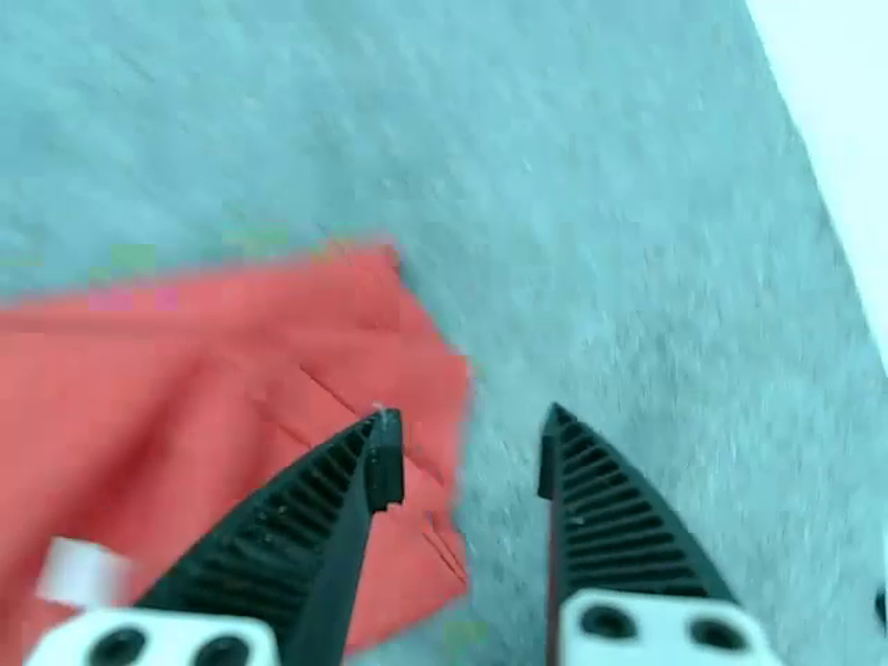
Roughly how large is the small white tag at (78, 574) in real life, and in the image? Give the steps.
Actual size ~ 2.5 cm
Edge pixels: (43, 565), (125, 587)
Size in pixels = sqrt((125 - 43)**2 + (587 - 565)**2) = 85 px
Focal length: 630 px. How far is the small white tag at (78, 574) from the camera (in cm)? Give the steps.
Depth = focal length * actual size / size in pixels = 630 * 2.5 / 85 = 18.5 cm
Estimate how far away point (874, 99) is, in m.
0.42
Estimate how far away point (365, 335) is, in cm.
26.0
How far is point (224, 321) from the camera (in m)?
0.23
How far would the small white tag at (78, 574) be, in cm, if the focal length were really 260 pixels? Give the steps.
Depth = focal length * actual size / size in pixels = 260 * 2.5 / 85 = 7.6 cm
